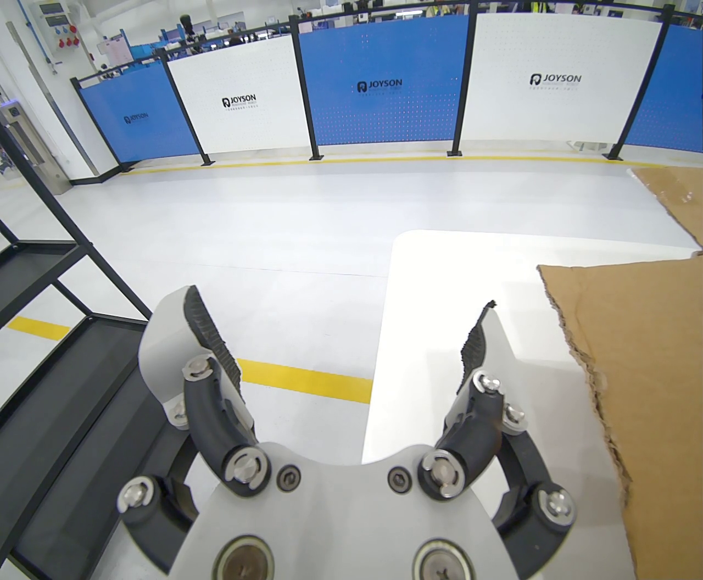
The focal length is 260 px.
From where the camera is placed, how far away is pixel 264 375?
1.099 meters

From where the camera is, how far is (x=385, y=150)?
102.97 inches

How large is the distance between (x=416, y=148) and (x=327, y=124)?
2.990 ft

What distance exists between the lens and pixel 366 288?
54.13 inches

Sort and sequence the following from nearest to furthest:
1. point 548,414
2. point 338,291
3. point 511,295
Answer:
point 548,414 → point 511,295 → point 338,291

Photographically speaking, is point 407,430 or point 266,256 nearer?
point 407,430

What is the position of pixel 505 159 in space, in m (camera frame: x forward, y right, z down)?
(2.262, 1.447, -1.193)

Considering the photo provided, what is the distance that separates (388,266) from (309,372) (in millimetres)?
733

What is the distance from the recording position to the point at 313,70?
2.272 metres

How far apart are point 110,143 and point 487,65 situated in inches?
171.51

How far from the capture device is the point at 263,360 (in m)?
1.149

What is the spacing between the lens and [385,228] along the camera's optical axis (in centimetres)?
171.9

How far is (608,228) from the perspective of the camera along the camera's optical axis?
1.485m

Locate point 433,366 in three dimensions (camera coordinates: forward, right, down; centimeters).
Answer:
(30.3, 10.6, 8.3)

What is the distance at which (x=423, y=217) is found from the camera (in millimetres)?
1756

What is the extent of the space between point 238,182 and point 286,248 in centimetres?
133.2

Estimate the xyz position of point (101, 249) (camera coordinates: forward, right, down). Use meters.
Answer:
(1.990, -1.903, -0.358)

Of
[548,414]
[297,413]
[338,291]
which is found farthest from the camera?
[338,291]

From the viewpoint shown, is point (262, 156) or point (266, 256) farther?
point (262, 156)

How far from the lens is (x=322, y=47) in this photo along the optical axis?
7.025 ft

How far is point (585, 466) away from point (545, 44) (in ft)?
9.533

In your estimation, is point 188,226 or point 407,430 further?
point 188,226

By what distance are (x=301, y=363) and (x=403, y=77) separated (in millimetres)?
2486
